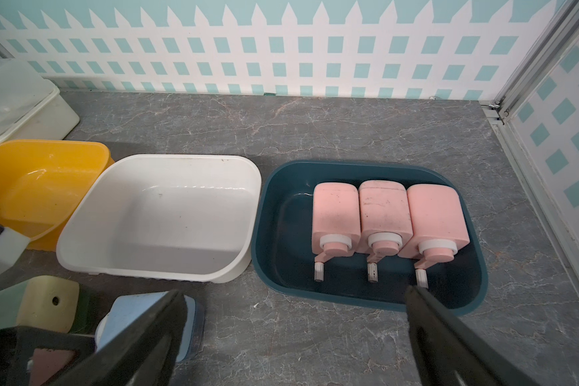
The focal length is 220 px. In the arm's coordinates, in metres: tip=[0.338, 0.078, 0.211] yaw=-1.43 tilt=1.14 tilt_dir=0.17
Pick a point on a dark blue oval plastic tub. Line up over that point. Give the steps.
Dark blue oval plastic tub: at (279, 208)
Where the gripper would land: (306, 347)
Gap right in the image ≈ -0.036 m
Gap up in the image ≈ 0.161 m
Image right, in the arm's axes = (cos(yaw), sin(yaw)) = (cos(-1.43), sin(-1.43)) = (0.140, -0.990)
Image up, in the arm's axes = (-sin(yaw), cos(yaw)) = (0.990, 0.140)
Move = gap right · image right + gap up · image up = -0.036 · (0.140, -0.990) + 0.161 · (0.990, 0.140) = (0.154, 0.058) m
Target = tip + move = (0.338, 0.078) + (0.154, 0.058) = (0.492, 0.136) m
Distance to move = √(0.154² + 0.058²) = 0.165 m
Lined up to begin with (within 0.02 m)? 0.165 ≥ 0.02, so no
